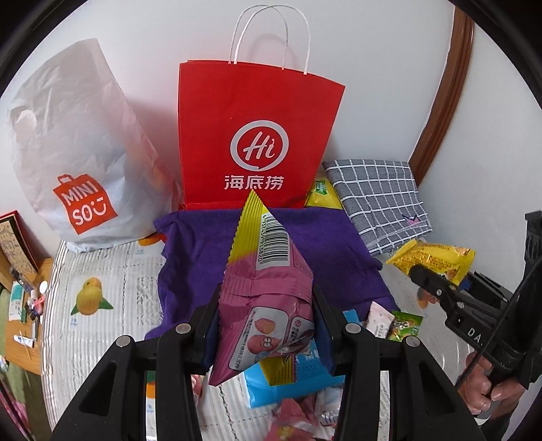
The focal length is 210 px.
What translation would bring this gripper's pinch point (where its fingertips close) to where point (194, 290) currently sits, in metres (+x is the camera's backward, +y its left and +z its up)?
(-0.147, 0.103, -0.043)

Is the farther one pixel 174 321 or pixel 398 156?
pixel 398 156

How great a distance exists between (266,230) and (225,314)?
0.160 feet

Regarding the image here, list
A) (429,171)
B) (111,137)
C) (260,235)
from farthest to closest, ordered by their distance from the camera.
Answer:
(429,171), (111,137), (260,235)

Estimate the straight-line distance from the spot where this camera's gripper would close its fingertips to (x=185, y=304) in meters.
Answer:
0.168

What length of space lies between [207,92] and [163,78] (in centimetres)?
15.3

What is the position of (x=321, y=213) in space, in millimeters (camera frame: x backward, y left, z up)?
(-400, -108, 43)

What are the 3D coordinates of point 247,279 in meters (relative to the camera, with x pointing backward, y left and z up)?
(-0.092, 0.009, -0.020)

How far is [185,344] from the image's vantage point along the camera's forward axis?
6.7 centimetres

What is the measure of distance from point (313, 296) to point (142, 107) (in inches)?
15.59

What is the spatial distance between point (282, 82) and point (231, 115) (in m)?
0.078

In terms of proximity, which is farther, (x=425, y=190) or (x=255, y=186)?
(x=425, y=190)

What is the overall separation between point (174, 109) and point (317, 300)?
37.9 cm

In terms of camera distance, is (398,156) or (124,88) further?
(398,156)

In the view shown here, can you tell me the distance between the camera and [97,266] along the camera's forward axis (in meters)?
0.260

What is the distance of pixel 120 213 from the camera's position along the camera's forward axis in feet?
0.793

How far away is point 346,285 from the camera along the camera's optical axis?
32.8 cm

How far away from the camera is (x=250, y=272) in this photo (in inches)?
3.72

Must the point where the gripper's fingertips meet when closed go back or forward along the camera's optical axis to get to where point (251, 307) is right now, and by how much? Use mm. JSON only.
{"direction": "back", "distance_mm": 47}

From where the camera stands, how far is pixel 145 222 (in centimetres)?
29.0

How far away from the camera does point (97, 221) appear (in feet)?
0.754

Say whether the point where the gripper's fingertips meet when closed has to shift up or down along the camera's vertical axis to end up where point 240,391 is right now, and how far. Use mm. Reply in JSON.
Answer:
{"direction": "down", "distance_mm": 154}

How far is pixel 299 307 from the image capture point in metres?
0.087

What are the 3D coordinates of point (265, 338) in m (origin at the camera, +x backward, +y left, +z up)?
(-0.076, 0.001, -0.041)

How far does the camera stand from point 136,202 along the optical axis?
0.824 ft

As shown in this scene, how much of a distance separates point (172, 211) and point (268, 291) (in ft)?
1.011

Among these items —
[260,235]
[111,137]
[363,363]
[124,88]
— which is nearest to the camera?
[363,363]
